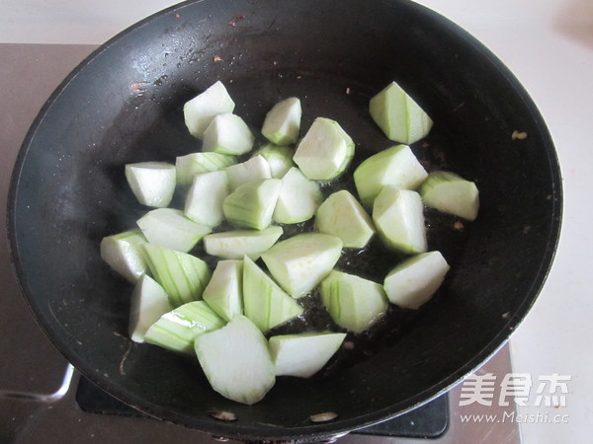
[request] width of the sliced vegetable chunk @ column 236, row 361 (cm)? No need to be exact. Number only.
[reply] 4
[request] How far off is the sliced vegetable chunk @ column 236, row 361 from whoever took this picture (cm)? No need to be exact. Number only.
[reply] 43
